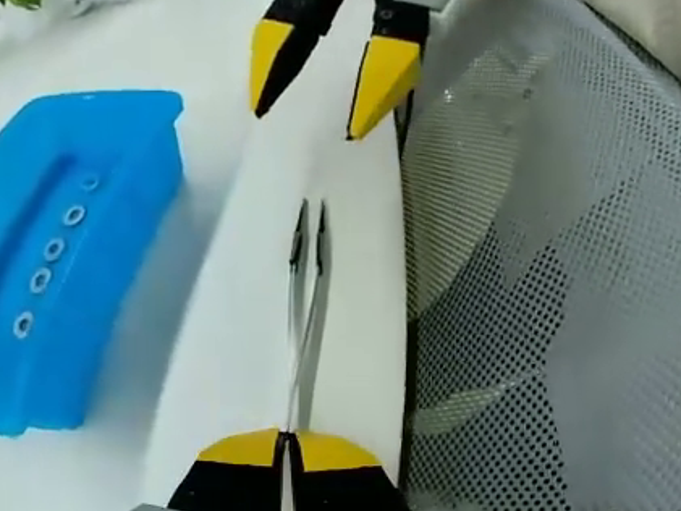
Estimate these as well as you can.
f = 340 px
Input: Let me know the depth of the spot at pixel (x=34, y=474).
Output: roughly 3.2 inches
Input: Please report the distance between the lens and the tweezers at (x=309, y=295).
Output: roughly 6.2 inches
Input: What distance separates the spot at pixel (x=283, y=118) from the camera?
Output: roughly 8.8 inches
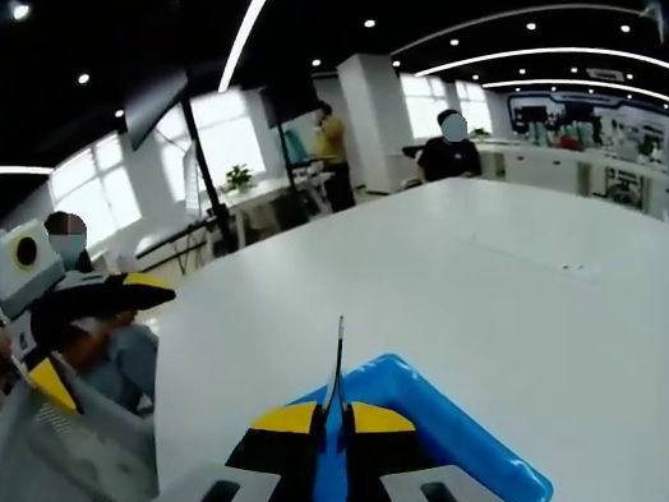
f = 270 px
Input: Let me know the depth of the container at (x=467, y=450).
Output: roughly 4.8 inches
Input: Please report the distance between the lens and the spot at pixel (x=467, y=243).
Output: roughly 18.5 inches
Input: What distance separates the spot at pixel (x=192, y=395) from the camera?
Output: roughly 10.0 inches
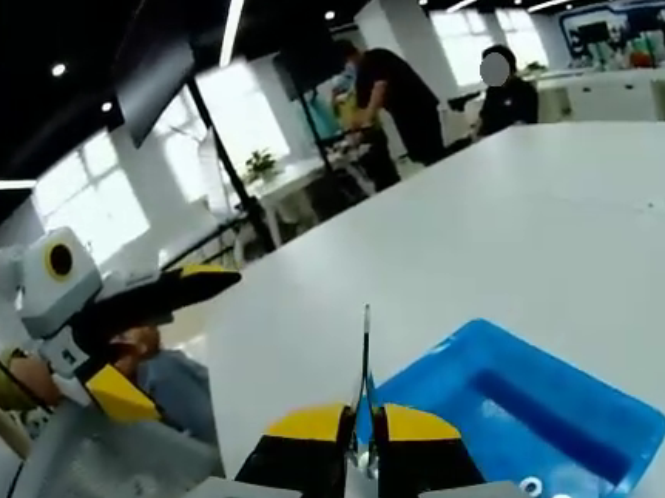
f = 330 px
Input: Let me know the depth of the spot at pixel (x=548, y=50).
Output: roughly 172.7 inches
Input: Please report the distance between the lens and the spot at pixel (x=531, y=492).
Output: roughly 4.9 inches
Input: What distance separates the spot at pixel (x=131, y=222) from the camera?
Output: roughly 140.6 inches
